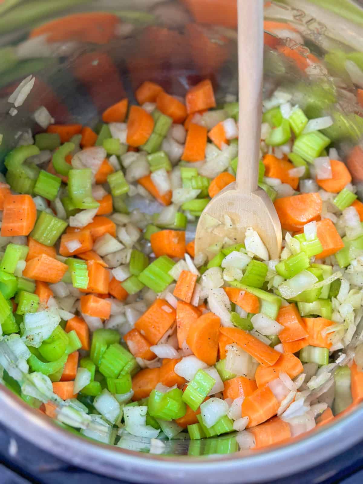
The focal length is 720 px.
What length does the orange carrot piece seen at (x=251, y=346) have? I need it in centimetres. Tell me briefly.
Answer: I make the orange carrot piece seen at (x=251, y=346) about 3.8 cm.
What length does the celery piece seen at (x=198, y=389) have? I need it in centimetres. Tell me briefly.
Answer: I make the celery piece seen at (x=198, y=389) about 2.2 cm.
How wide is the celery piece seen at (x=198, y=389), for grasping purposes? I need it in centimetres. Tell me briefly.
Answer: I'd put it at 1.3 cm.
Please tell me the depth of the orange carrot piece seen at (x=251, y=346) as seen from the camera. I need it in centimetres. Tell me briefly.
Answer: I'd estimate 42.2 cm.
